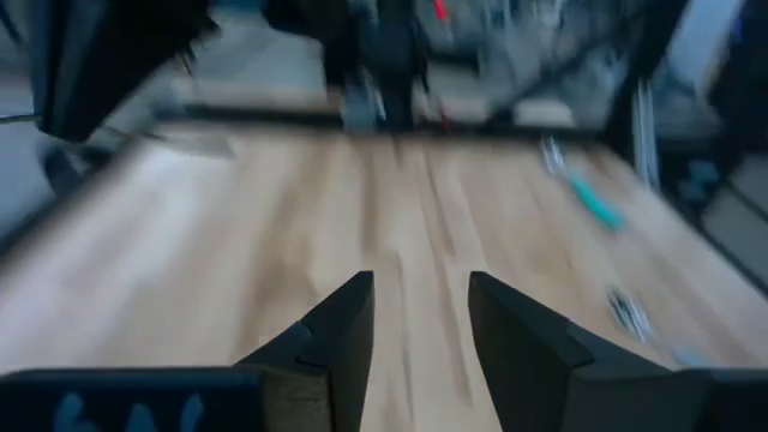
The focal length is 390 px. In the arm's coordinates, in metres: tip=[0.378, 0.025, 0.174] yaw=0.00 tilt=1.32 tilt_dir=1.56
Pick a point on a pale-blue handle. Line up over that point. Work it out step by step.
Pale-blue handle: at (609, 216)
Going straight down, the gripper lands: below the picture
Error right in the picture ≈ 0.265 m
Error up in the picture ≈ 0.308 m
Picture right, in the arm's axes = (cos(yaw), sin(yaw)) = (cos(0.00), sin(0.00)) = (1.000, 0.000)
Picture up, in the arm's axes = (-sin(yaw), cos(yaw)) = (0.000, 1.000)
Move = error right × picture right + error up × picture up = 0.265 × (1.000, 0.000) + 0.308 × (0.000, 1.000) = (0.265, 0.308) m
New position = tip + move = (0.378, 0.025) + (0.265, 0.308) = (0.643, 0.333) m
Length of the move = √(0.265² + 0.308²) = 0.406 m
Lined up before the move (within 0.02 m)? 0.406 ≥ 0.02, so no
